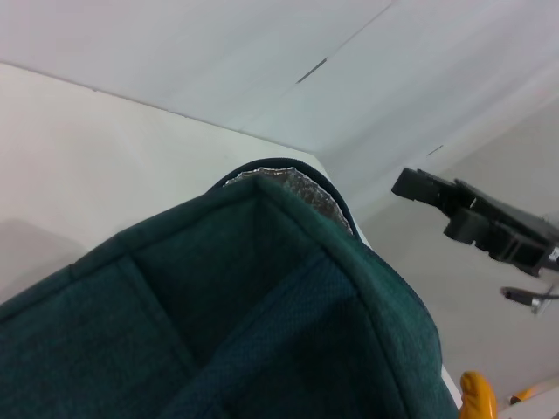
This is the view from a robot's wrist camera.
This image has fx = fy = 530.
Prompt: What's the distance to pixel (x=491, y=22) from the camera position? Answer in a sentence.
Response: The depth is 29.2 in.

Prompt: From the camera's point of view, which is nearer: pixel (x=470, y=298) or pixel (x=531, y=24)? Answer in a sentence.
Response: The closer one is pixel (x=531, y=24).

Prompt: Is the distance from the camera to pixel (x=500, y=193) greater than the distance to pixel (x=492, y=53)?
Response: yes

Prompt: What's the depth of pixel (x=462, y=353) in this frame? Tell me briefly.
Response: Estimated at 60.1 in.

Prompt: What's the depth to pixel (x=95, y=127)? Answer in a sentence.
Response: It's roughly 18.0 in from the lens.

